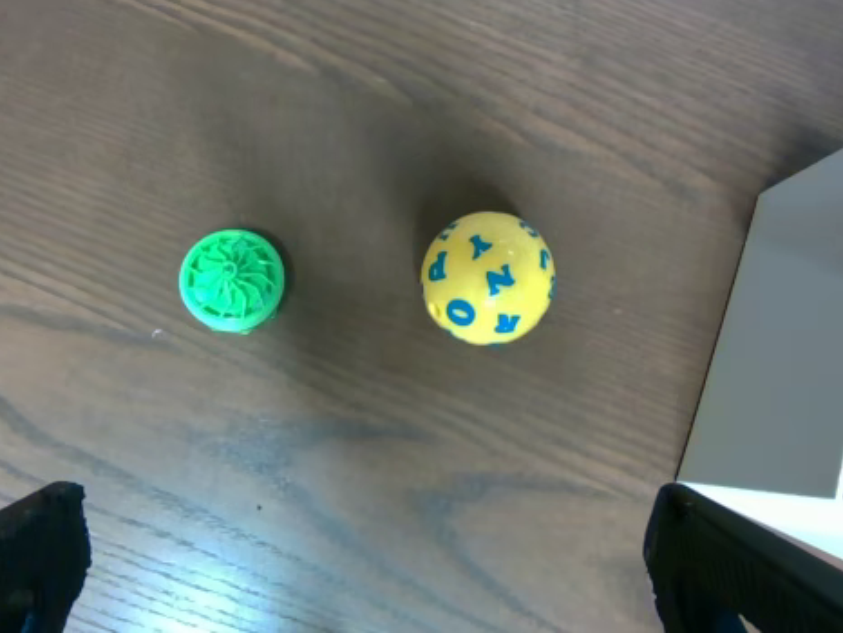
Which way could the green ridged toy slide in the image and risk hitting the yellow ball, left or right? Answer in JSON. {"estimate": "right"}
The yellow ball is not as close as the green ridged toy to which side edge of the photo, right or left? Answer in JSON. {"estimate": "left"}
